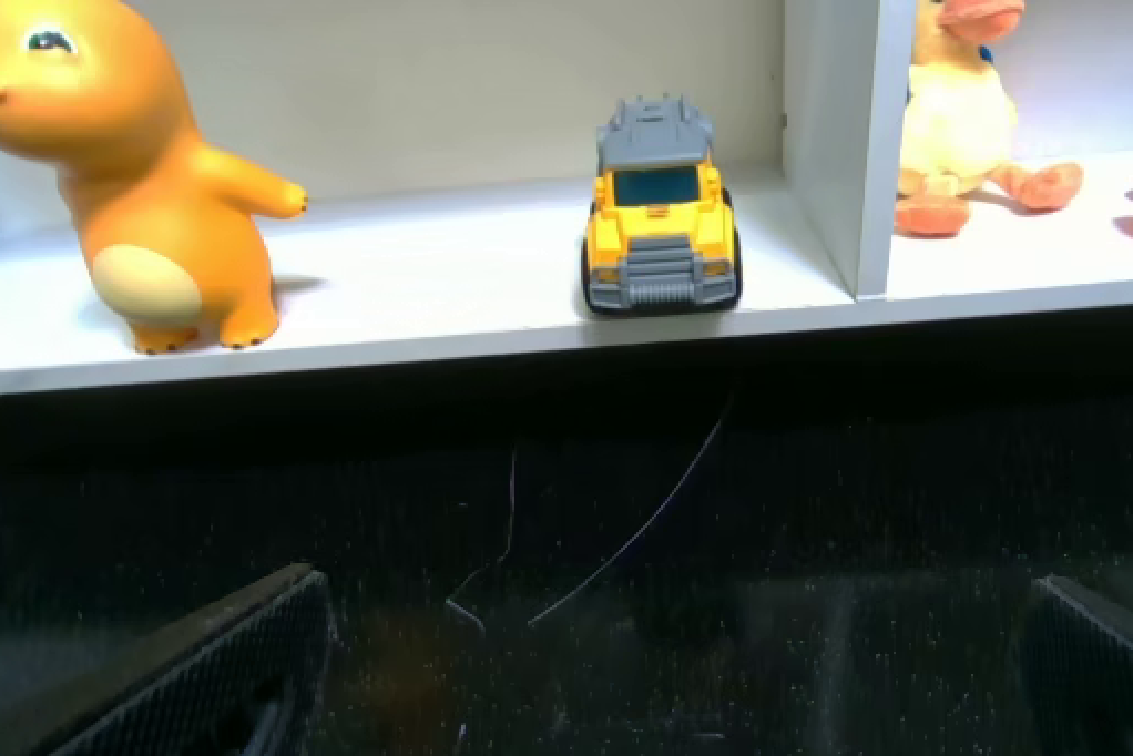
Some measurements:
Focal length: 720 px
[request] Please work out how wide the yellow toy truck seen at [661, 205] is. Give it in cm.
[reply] 5.8 cm
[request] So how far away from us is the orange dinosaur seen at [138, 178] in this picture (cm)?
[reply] 27.6 cm
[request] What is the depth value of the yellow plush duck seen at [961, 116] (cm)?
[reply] 34.1 cm
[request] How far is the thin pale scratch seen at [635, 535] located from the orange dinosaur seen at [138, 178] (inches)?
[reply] 9.8 in
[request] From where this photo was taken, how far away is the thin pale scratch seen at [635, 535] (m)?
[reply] 0.332 m
